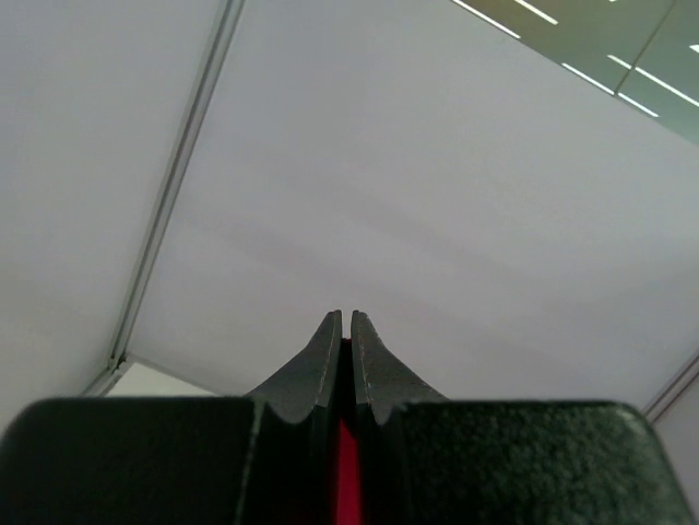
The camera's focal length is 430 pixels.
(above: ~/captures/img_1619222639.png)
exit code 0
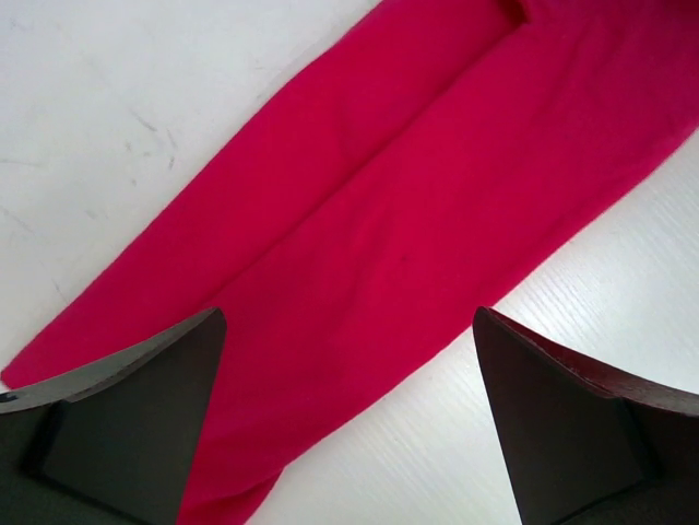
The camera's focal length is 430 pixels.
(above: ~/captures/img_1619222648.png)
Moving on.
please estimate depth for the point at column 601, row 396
Approximately 7.6 centimetres

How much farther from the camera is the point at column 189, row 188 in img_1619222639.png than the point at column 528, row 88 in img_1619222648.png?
56.8 centimetres

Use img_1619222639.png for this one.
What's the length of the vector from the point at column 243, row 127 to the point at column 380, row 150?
Approximately 26.5 centimetres

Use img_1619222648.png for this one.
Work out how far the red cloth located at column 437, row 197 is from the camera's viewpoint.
Approximately 28.4 centimetres

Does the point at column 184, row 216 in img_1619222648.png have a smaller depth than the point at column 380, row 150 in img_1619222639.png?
Yes

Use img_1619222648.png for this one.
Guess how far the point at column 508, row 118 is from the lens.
Approximately 28.6 centimetres

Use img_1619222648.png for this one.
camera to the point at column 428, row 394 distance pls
Approximately 29.2 centimetres

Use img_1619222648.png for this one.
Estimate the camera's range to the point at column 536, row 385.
Approximately 10.1 centimetres

